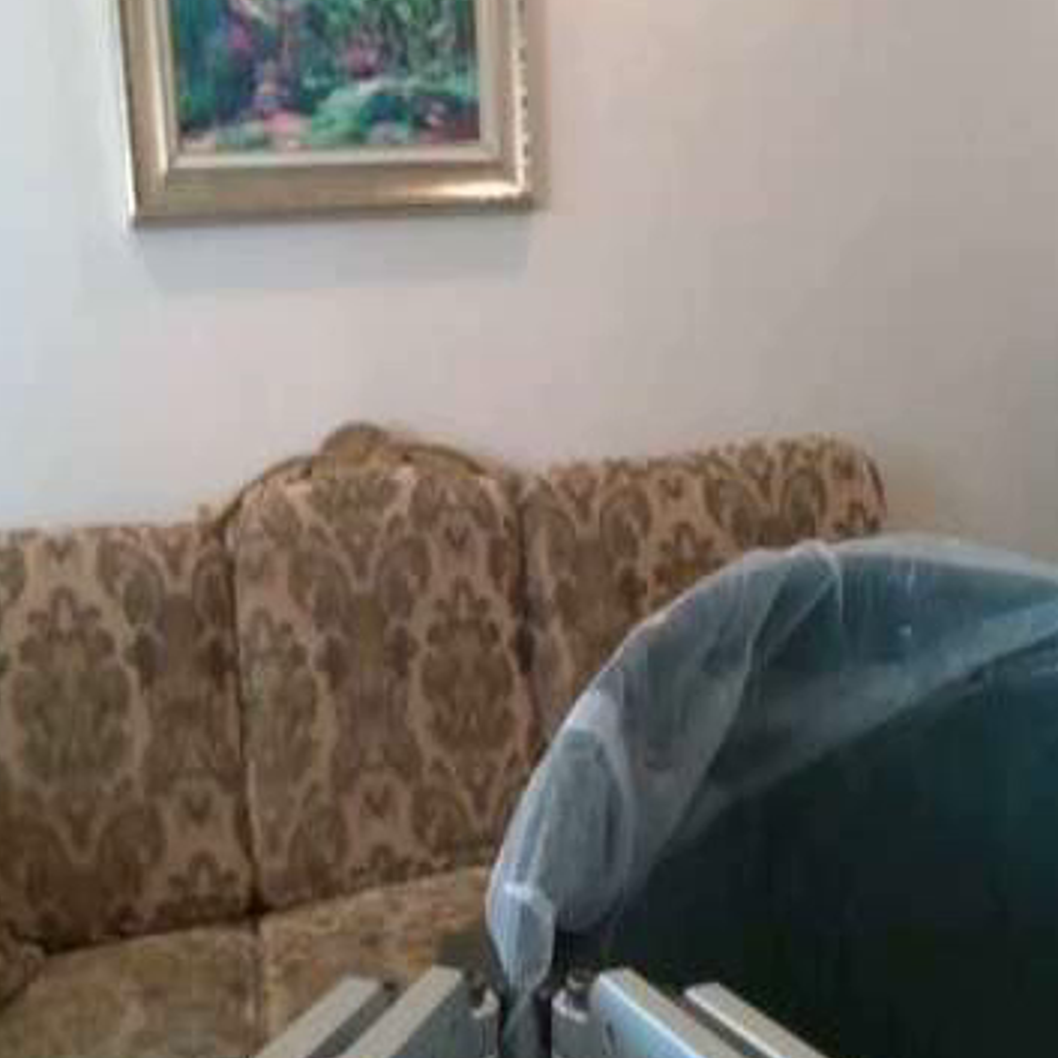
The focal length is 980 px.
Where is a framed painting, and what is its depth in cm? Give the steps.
Position in the image: (322, 52)
Edges: (126, 64), (525, 46)
Size in the image = √((525 - 126)² + (64 - 46)²) = 399 px
Real size ≈ 77.7 cm
Distance from the camera = focal length · real size / size in the image = 980 · 77.7 / 399 = 190.8 cm
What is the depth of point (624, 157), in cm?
208.5
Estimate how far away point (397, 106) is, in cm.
195.0
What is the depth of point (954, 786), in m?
0.26
